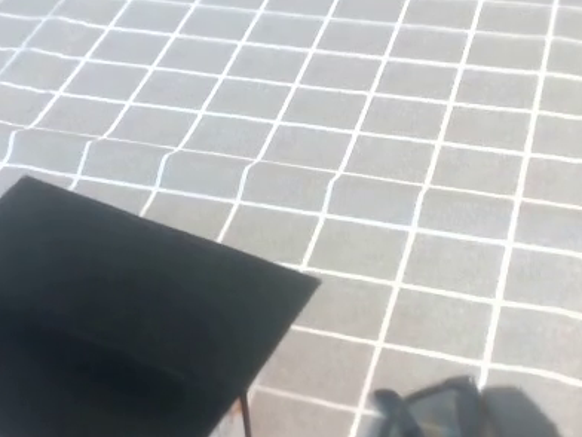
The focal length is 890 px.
What is the true 3D distance from the point at x=308, y=413 to the point at x=146, y=419?
79 mm
What is the true 3D distance from the point at x=380, y=76 to the point at x=538, y=180?
133 mm
What is the true 3D distance from the point at x=67, y=6 to the point at x=54, y=73?
89 mm
Distance of the point at x=36, y=205 from the lens?
428 mm
What is the distance between the camera and the point at x=54, y=73?
595 mm
Report the depth difference of the point at x=538, y=180 with respect to the point at x=146, y=419.
160 mm
what depth is the point at x=67, y=6 at
662 mm
What distance is the point at x=308, y=413 from the camera at?
383 mm
